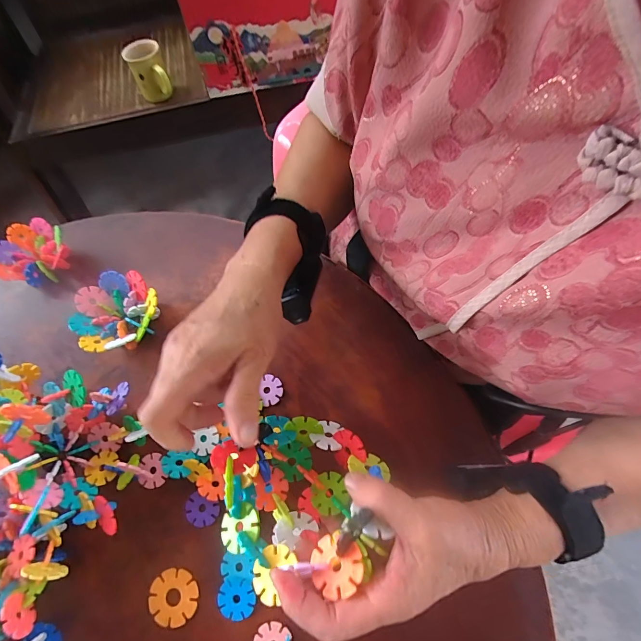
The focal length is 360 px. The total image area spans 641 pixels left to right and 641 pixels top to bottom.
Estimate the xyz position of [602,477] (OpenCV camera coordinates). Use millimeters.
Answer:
(181, 103, 232)

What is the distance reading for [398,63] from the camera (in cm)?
20.4

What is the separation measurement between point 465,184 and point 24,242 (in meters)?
0.471

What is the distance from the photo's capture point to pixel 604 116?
152 millimetres

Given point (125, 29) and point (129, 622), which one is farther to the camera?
point (125, 29)

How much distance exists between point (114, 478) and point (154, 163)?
863 millimetres

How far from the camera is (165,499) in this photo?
0.320 m

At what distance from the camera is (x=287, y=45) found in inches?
29.09

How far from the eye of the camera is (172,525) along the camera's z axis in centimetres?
31.1

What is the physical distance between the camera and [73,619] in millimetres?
288

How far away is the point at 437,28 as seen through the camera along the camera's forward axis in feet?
0.621

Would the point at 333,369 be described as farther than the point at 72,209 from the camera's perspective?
No

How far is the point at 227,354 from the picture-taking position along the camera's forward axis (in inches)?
8.50

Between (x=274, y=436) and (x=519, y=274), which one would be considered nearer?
(x=519, y=274)

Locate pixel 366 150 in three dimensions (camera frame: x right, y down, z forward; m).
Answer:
(0.030, -0.113, 0.253)

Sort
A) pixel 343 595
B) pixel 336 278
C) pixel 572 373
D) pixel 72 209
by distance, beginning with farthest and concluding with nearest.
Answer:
1. pixel 72 209
2. pixel 336 278
3. pixel 572 373
4. pixel 343 595

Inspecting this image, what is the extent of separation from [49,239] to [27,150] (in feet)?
1.980

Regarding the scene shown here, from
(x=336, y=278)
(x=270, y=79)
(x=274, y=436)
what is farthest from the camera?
(x=270, y=79)

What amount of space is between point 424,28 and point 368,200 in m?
0.095

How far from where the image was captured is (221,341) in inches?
8.47

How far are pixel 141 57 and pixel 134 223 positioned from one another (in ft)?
1.706

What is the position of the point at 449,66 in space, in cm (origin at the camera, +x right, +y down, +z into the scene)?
(5.7, -11.3, 17.4)

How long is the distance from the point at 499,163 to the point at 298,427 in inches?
8.49
